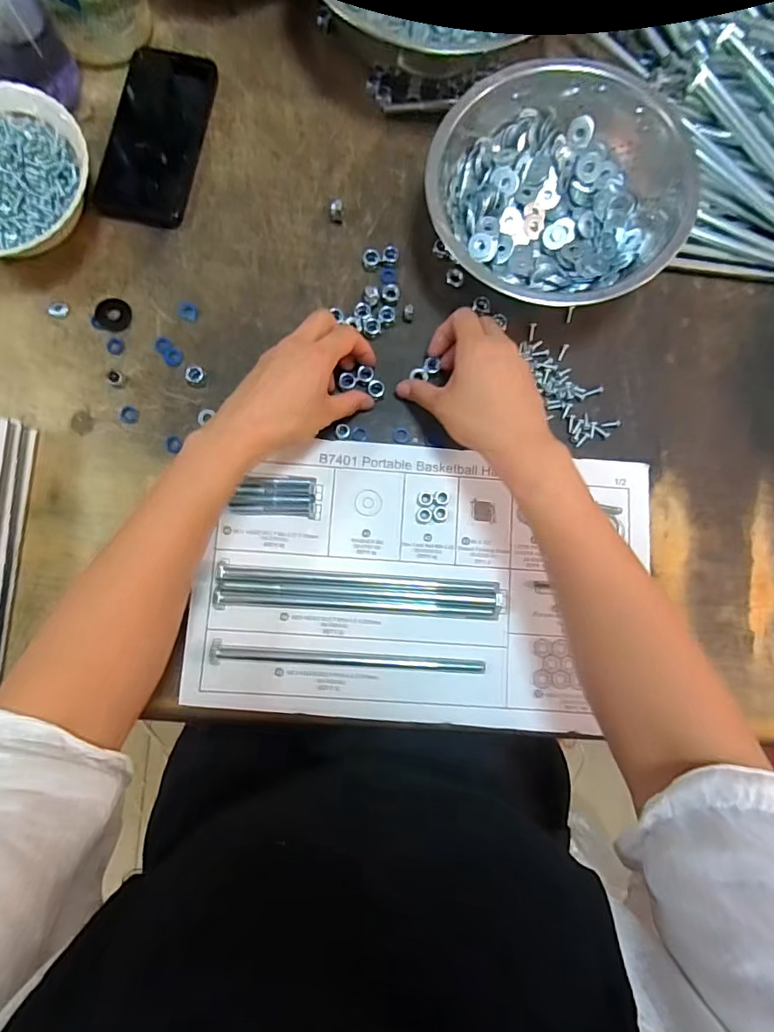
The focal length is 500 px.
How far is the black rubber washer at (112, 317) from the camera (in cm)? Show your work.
Edges: (92, 316), (132, 316)
Physical span ≈ 3.5 cm
Apparent span = 132 - 92 = 40 px
Depth = focal length · physical span / apparent span = 500 · 3.5 / 40 = 43.8 cm
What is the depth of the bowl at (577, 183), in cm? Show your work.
Edges: (423, 183), (699, 183)
Physical span ≈ 23.4 cm
Apparent span = 699 - 423 = 276 px
Depth = focal length · physical span / apparent span = 500 · 23.4 / 276 = 42.4 cm
